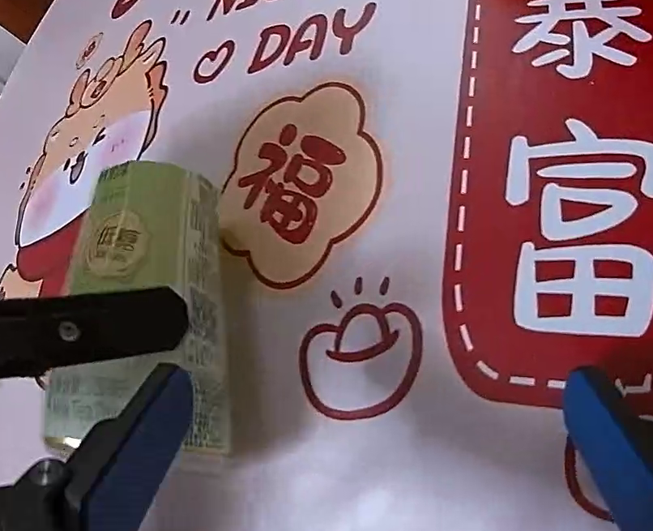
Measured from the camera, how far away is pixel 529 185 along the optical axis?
5.89 inches

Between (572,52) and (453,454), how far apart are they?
146 mm

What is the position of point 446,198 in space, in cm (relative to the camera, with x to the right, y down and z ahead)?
(4.1, -2.3, 16.4)

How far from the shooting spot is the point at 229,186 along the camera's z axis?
0.22 m

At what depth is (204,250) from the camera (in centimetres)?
17.6

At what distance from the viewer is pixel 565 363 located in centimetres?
12.8

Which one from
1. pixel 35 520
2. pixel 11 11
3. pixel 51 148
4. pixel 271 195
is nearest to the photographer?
pixel 35 520

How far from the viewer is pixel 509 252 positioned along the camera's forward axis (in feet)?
0.48

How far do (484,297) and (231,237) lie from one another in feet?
0.37

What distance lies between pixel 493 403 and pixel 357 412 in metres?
0.04

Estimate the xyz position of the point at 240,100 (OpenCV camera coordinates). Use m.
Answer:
(-0.045, -0.083, 0.240)

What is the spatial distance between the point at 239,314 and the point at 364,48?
129 mm

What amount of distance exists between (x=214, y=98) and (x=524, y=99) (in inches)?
6.47

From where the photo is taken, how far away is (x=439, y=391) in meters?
0.15

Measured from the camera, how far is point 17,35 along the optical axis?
3.669 ft

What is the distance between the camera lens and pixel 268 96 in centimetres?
22.9

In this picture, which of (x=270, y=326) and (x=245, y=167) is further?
(x=245, y=167)

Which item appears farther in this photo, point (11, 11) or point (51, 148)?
point (11, 11)

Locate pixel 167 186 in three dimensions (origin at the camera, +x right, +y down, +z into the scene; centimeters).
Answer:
(-5.9, -2.8, 17.5)

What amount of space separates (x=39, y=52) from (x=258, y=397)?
1.843ft

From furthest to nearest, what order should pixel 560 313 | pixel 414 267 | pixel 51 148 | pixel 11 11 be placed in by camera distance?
pixel 11 11 > pixel 51 148 > pixel 414 267 > pixel 560 313

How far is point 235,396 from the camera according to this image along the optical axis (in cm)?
18.5

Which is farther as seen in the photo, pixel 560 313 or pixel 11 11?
pixel 11 11
